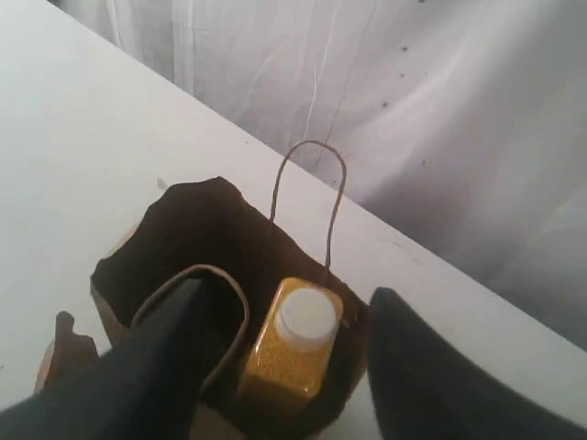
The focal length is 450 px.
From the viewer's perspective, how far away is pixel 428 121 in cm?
74.0

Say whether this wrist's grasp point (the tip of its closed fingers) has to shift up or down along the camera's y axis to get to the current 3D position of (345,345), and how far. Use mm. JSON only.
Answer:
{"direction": "down", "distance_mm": 88}

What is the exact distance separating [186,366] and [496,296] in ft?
2.345

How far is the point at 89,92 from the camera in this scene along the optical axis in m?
0.914

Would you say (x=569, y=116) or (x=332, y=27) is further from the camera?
(x=332, y=27)

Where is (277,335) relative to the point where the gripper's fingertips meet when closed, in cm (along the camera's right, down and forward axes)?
(-1.0, 6.4, 20.0)

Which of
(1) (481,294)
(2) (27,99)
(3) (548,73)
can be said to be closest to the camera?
(3) (548,73)

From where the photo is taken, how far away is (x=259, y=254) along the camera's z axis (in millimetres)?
450

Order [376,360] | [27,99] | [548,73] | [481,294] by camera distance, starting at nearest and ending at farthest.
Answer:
[376,360]
[548,73]
[481,294]
[27,99]

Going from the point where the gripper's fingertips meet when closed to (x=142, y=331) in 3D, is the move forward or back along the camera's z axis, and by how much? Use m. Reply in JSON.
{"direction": "back", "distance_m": 0.031}

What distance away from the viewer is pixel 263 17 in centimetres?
85.2

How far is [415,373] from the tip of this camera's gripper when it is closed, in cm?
4.1

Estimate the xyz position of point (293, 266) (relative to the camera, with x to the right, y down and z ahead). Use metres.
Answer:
(0.001, 0.063, 0.427)

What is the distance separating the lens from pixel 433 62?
2.258 feet

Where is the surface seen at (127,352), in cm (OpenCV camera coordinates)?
(-2.9, 2.7, 8.0)

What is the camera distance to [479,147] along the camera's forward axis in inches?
27.89

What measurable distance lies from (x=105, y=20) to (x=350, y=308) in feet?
3.677

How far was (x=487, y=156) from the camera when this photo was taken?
70.8 cm

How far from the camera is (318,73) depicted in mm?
840

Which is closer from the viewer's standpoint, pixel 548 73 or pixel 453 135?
pixel 548 73

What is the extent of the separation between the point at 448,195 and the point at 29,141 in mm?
738

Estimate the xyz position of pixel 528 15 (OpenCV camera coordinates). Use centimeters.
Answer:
(29.3, -23.0, 56.6)

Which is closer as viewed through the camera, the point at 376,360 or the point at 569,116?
the point at 376,360

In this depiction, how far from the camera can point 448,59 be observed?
0.669 metres

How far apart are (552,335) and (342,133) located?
1.580 feet

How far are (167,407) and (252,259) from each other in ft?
1.240

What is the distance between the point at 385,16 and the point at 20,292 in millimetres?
655
